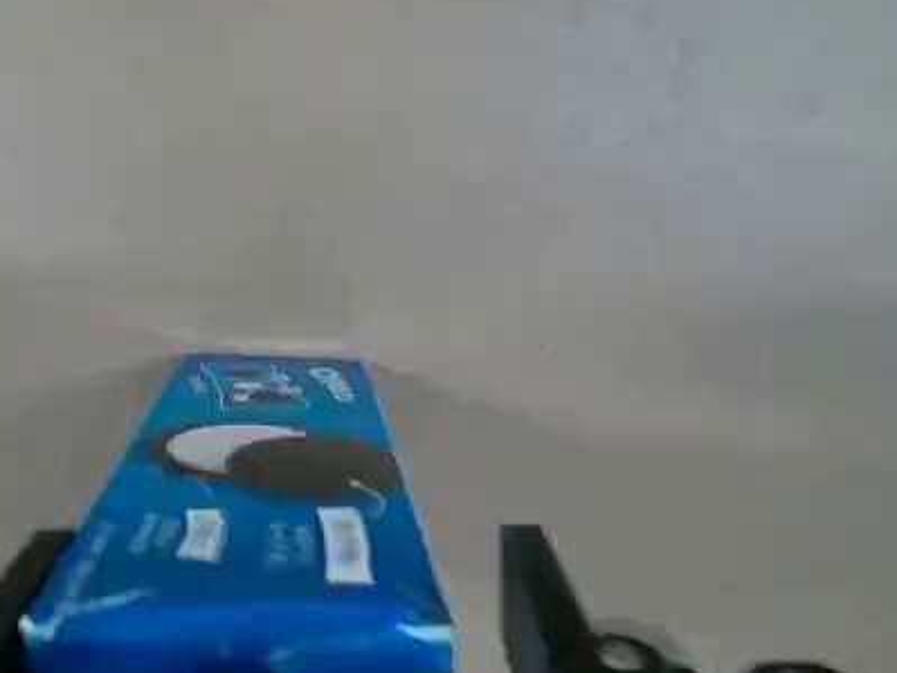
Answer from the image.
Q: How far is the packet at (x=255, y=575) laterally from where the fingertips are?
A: left 6 mm
